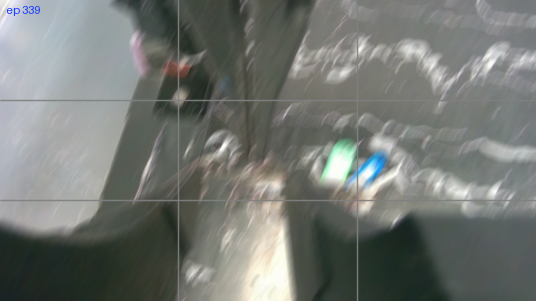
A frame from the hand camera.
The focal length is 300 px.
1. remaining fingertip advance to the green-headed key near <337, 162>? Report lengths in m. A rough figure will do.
0.08 meters
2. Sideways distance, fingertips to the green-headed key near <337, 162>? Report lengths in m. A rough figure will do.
0.09 meters right
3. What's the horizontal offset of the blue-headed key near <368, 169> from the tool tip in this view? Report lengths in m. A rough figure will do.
0.11 meters right
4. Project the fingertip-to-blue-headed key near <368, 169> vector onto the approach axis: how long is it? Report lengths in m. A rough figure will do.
0.07 meters
